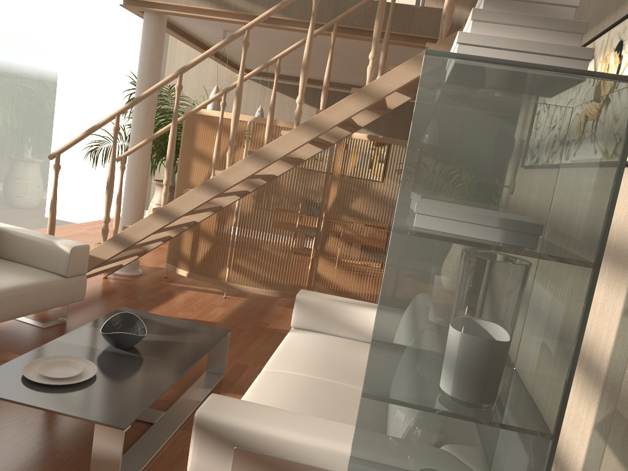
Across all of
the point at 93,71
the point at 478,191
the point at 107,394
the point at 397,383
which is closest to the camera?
the point at 478,191

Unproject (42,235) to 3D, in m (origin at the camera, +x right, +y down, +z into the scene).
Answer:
(-1.82, 0.00, 3.64)

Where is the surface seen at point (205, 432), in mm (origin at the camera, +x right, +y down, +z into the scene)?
(-326, 595, 1640)

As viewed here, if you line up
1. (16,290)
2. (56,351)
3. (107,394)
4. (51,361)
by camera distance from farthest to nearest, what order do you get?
(16,290)
(56,351)
(51,361)
(107,394)

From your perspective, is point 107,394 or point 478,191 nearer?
point 478,191

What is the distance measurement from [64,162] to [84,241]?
1195 millimetres

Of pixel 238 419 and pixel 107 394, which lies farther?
pixel 107 394

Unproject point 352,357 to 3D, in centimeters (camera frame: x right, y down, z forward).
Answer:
(20, 63, 282)

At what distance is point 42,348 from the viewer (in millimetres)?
2556

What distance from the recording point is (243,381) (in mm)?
3269

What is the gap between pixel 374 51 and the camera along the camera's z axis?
343 cm

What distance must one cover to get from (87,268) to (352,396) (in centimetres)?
216

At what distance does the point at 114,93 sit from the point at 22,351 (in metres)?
5.29

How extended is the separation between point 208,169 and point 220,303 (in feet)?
3.94

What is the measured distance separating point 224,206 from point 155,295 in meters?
0.96

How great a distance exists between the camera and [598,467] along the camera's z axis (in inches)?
55.1

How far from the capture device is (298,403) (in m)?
2.21

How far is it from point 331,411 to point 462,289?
136 centimetres

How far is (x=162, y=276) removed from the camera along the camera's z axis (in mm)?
5329

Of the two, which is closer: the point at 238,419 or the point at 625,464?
the point at 625,464

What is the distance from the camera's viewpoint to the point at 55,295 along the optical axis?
3.40 meters

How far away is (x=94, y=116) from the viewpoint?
23.7 feet

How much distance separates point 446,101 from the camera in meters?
0.94
